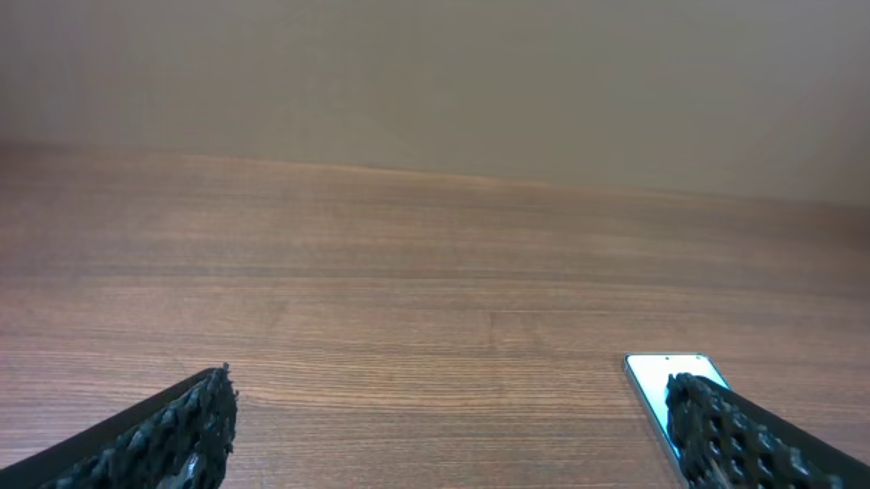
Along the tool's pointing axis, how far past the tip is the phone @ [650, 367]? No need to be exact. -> 0.20 m.
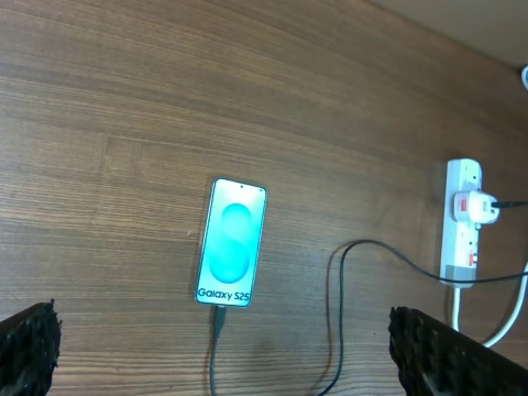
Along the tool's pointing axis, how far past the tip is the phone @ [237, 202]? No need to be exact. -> 0.31 m.
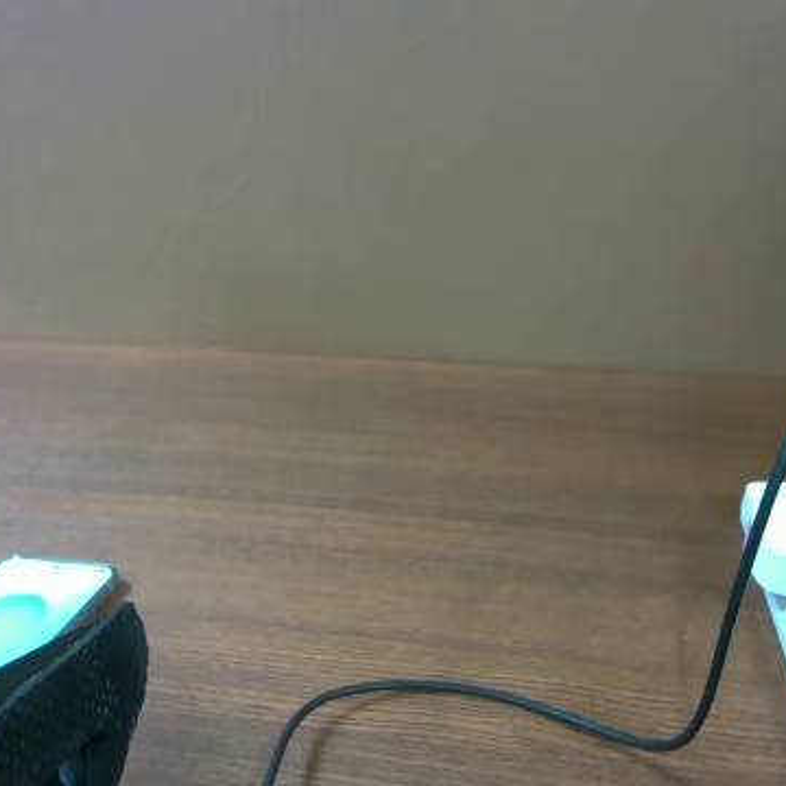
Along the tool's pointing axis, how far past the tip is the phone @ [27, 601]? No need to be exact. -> 0.20 m.
